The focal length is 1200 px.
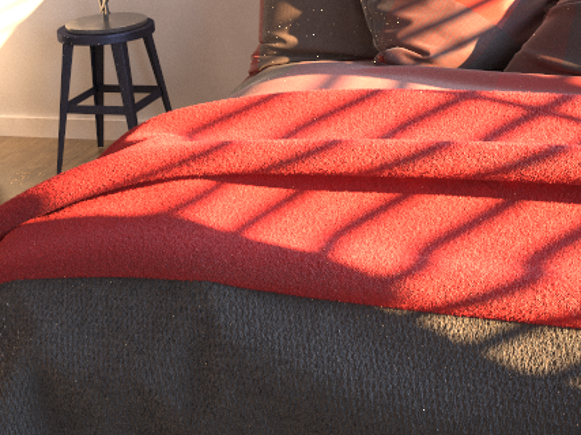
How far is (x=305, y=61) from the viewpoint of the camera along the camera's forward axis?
11.2 ft

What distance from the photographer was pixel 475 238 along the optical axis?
6.80ft

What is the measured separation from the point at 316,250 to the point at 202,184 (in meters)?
0.31

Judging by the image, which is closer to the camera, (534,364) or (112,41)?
(534,364)

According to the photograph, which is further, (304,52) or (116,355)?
(304,52)

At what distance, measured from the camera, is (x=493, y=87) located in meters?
2.95

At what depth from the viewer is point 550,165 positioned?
6.76 ft

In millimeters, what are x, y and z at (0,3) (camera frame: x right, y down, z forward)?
(-1088, -803, 4570)

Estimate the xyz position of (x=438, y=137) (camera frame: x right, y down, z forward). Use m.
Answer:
(0.28, -0.15, 2.36)

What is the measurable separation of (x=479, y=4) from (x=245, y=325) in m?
1.44

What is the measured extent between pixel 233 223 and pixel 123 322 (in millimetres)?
265

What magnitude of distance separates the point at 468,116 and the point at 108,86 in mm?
2227

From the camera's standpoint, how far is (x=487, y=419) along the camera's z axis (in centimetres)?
186

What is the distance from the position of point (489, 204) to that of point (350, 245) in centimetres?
25

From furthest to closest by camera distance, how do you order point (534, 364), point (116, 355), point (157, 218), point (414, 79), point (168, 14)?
1. point (168, 14)
2. point (414, 79)
3. point (157, 218)
4. point (116, 355)
5. point (534, 364)

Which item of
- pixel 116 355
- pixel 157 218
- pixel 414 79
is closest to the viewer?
pixel 116 355

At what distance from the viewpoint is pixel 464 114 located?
242cm

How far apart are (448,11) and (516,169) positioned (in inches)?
45.5

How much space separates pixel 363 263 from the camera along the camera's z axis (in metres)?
2.01

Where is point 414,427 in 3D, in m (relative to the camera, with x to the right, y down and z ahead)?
(0.19, 0.33, 1.89)

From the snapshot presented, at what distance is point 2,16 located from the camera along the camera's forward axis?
459 centimetres

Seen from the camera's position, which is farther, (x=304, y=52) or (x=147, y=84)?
(x=147, y=84)

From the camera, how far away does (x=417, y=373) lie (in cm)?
193
